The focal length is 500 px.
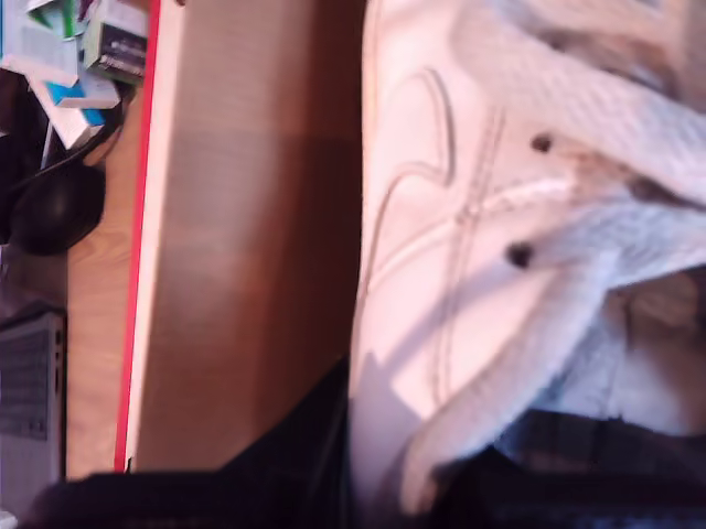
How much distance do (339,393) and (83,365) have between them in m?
0.47

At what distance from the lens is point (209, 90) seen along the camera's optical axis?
0.16 meters

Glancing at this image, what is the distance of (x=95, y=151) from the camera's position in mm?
511

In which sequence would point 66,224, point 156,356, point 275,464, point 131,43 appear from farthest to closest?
point 66,224, point 131,43, point 156,356, point 275,464

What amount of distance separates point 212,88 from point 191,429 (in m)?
0.11

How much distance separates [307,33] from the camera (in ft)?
0.56

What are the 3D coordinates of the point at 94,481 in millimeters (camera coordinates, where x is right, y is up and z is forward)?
(-30, -24, 57)

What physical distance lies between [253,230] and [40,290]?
0.52 metres

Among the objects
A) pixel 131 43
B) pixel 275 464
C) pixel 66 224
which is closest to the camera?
pixel 275 464

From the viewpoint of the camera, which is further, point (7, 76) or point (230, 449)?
point (7, 76)

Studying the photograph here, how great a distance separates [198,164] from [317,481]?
111 mm

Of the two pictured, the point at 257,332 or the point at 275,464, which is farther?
the point at 257,332

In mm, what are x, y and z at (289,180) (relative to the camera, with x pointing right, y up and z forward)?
(-24, 29, 173)

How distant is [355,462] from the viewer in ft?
0.32

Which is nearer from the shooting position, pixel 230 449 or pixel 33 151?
pixel 230 449

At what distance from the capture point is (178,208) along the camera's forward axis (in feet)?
0.51

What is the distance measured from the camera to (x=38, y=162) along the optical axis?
530mm

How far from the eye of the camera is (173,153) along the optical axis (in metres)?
0.15

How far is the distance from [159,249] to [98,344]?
0.37 meters

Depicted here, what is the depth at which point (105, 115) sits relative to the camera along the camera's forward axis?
45.9 cm

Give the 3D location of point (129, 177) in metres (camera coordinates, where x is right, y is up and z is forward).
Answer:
(-0.210, 0.080, 0.462)

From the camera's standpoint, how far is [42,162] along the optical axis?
51.9cm
